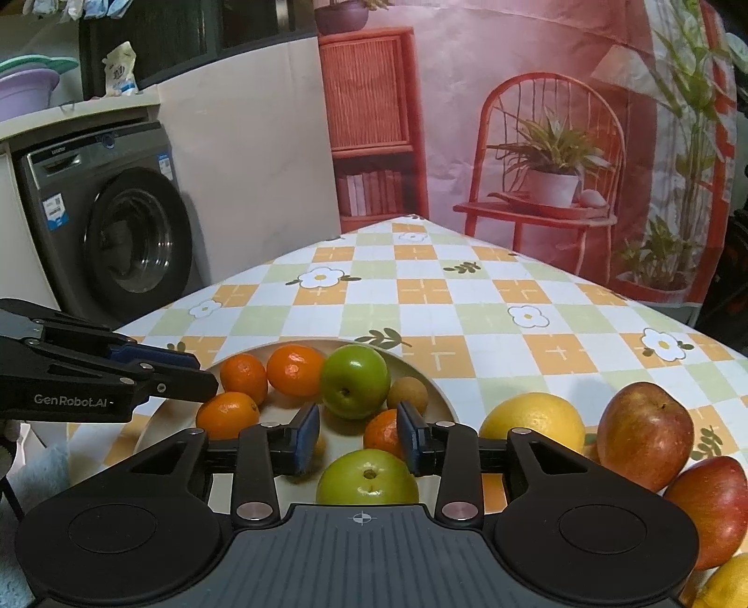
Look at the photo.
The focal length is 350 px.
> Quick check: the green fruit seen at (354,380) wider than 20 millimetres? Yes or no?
Yes
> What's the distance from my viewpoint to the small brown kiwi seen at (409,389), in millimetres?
About 202 millimetres
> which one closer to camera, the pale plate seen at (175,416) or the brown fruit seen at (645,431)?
The brown fruit
